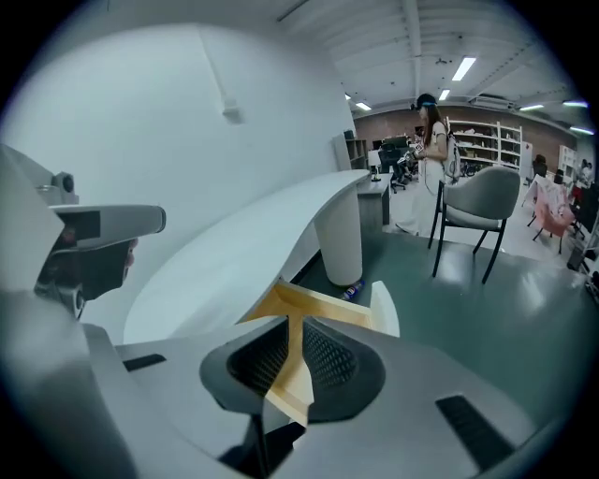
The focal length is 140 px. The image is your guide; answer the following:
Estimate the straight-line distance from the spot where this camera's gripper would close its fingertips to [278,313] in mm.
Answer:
320

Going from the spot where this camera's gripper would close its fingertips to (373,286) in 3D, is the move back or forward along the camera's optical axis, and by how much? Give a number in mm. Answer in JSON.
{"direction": "forward", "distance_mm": 93}

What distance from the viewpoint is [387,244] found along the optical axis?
1.220 metres

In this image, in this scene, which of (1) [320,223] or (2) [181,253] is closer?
(2) [181,253]

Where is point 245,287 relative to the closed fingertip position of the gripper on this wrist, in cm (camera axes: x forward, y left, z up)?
(9.7, 6.9, -1.0)

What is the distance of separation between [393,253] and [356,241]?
0.574m

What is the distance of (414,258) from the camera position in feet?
3.185

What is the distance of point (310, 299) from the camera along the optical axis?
1.022 feet

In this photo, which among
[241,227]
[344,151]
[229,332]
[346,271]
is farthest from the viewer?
[344,151]

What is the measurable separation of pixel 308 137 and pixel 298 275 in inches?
46.02

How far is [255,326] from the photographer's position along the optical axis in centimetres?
8.4

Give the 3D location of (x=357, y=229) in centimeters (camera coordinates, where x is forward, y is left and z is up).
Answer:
(79.9, -36.1, 9.7)

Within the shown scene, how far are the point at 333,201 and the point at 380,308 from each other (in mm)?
566

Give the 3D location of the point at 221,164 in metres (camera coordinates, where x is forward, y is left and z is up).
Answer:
(0.627, 0.388, 0.426)

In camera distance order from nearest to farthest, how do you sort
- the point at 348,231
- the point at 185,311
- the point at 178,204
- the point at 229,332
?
1. the point at 229,332
2. the point at 185,311
3. the point at 178,204
4. the point at 348,231

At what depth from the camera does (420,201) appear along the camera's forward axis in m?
1.227

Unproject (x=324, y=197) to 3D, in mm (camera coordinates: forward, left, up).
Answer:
(443, -92, 157)

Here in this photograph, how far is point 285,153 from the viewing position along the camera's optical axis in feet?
2.962

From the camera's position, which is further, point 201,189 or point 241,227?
point 201,189

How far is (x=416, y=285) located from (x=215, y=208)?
1.328 m

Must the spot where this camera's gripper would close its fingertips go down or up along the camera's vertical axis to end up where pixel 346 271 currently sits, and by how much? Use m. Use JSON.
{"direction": "down", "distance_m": 0.121}

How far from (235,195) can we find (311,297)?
681mm

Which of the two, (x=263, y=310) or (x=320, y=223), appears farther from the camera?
(x=320, y=223)

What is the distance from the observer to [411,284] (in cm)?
80.8

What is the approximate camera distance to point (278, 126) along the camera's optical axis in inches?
31.84

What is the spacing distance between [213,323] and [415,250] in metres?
1.453

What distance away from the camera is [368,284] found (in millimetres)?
951
